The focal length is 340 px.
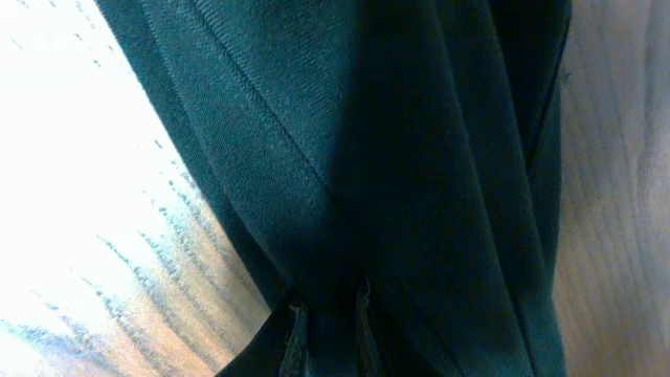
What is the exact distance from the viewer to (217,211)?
9.1 centimetres

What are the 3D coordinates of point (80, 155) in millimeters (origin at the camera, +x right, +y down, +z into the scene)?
(-60, -7, 80)

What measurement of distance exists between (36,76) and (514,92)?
0.397 ft

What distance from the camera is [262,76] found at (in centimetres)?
8.0

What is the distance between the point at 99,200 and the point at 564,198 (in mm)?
148

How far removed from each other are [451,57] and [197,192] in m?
0.08

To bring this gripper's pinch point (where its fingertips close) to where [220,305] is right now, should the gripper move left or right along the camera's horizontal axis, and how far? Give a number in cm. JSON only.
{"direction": "left", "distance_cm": 3.3}

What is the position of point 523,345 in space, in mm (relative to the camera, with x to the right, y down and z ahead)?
(72, 59, 126)

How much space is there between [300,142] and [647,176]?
0.14 meters

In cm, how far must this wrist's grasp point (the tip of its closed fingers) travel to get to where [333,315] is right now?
0.6

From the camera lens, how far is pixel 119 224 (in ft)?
0.29

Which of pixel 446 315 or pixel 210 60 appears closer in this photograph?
pixel 210 60

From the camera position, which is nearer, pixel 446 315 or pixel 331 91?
pixel 331 91

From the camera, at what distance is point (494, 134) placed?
0.10 meters

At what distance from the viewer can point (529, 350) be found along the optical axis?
0.13m

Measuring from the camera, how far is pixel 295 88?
82mm

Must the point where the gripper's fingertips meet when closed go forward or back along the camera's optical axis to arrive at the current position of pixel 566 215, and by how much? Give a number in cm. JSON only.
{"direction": "forward", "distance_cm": 3.1}

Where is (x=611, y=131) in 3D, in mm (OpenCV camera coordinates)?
(99, -20, 119)

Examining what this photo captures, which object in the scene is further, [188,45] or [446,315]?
[446,315]

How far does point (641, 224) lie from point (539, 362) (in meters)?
0.07

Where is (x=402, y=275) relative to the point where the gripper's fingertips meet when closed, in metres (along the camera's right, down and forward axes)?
(0.021, -0.008, 0.007)

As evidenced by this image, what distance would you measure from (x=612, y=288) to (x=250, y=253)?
155 mm

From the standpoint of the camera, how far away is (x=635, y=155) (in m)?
0.12

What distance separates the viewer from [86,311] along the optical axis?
3.62 inches

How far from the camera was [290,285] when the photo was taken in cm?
9.7
